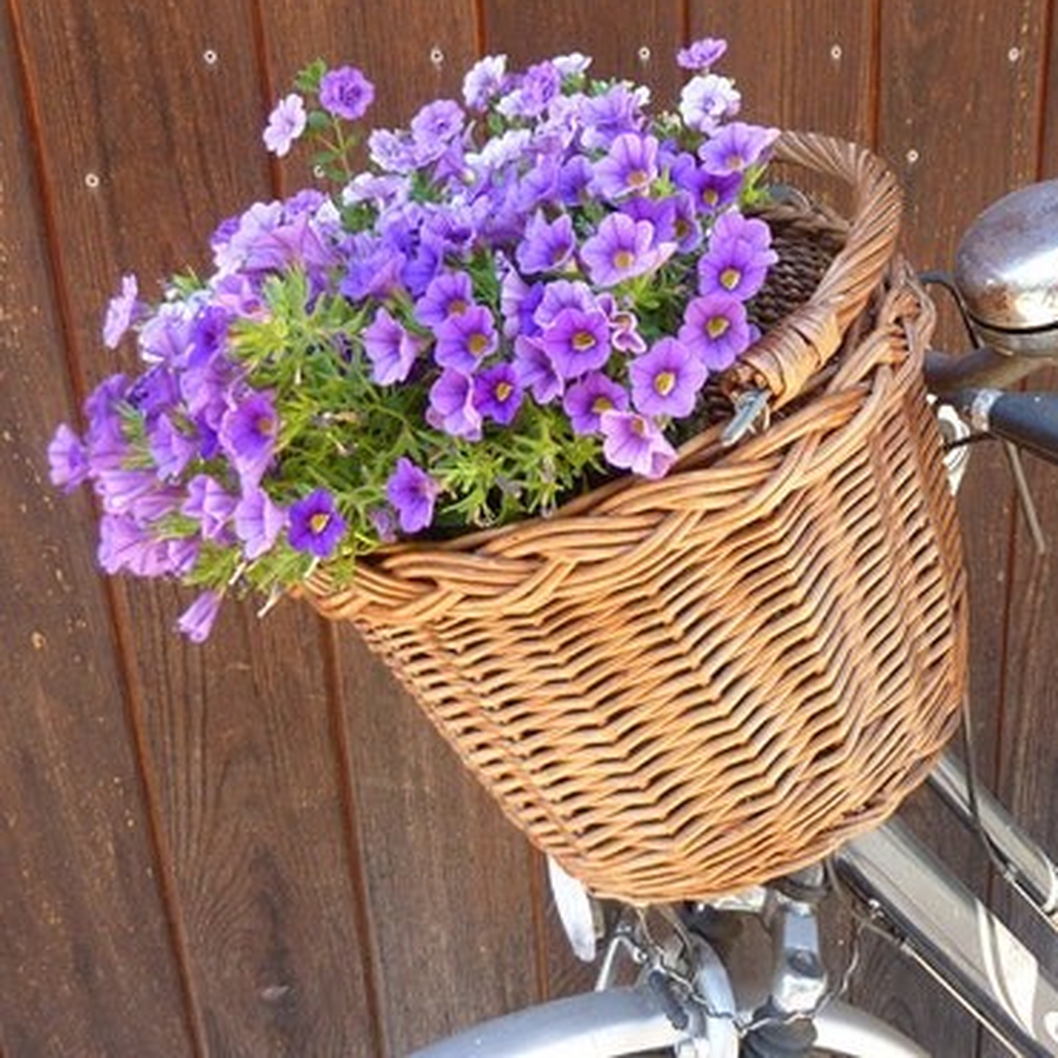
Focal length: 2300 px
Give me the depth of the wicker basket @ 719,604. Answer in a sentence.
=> From the lens, the wicker basket @ 719,604 is about 33.5 inches away.
